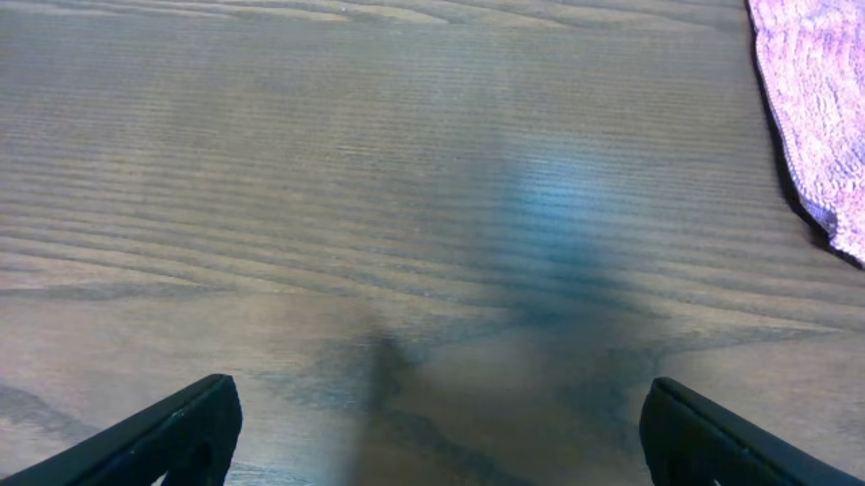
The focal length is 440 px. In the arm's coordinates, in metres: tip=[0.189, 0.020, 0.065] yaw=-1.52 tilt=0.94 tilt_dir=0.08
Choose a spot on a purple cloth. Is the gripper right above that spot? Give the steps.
Purple cloth: pixel (808, 29)
Where the gripper would land: (439, 430)
Offset right in the picture ≈ 0.214 m
Offset up in the picture ≈ 0.215 m
Picture right, in the arm's axes = (cos(yaw), sin(yaw)) = (cos(-1.52), sin(-1.52)) = (0.051, -0.999)
Picture up, in the arm's axes = (-sin(yaw), cos(yaw)) = (0.999, 0.051)
Move = offset right × picture right + offset up × picture up = 0.214 × (0.051, -0.999) + 0.215 × (0.999, 0.051) = (0.226, -0.203) m
Target = tip + move = (0.189, 0.020) + (0.226, -0.203) = (0.415, -0.183) m
Distance to move = √(0.226² + (-0.203)²) = 0.304 m
Lined up (within 0.02 m)? 0.304 ≥ 0.02, so no
